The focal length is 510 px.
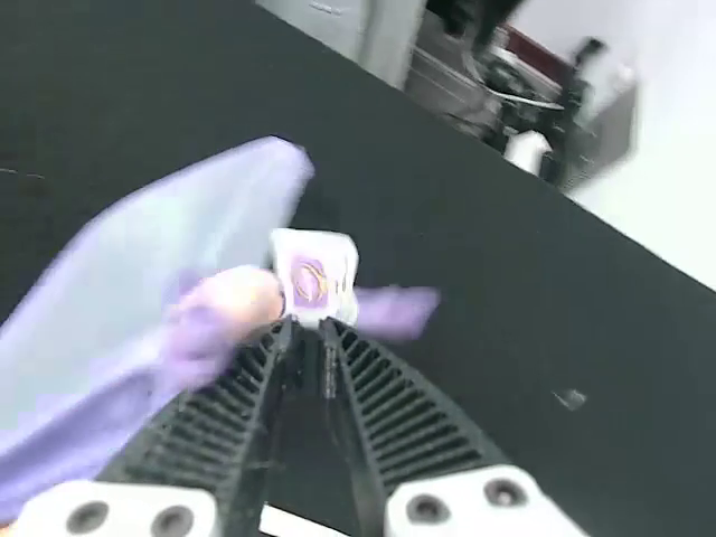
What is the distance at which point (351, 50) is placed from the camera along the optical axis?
0.694 m

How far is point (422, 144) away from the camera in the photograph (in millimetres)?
408

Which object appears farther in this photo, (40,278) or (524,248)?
(524,248)

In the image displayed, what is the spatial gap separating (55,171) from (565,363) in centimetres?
36.4

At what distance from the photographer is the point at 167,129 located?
0.347 meters

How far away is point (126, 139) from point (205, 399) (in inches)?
11.29

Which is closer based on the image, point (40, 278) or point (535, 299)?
point (40, 278)

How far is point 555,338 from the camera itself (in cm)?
37.4

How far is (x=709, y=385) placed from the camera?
400 millimetres

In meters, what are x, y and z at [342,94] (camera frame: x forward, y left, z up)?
(0.403, 0.007, 0.132)

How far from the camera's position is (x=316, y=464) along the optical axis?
29.2cm

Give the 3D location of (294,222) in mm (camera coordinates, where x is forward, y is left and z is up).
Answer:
(347, 39, 27)

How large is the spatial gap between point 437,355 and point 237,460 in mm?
270

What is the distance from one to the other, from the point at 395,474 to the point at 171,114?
0.329 m

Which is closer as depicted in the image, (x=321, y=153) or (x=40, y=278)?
(x=40, y=278)

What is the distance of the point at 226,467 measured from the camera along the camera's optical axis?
0.276 feet

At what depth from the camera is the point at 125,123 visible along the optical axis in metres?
0.339

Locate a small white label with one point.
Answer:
[312, 275]
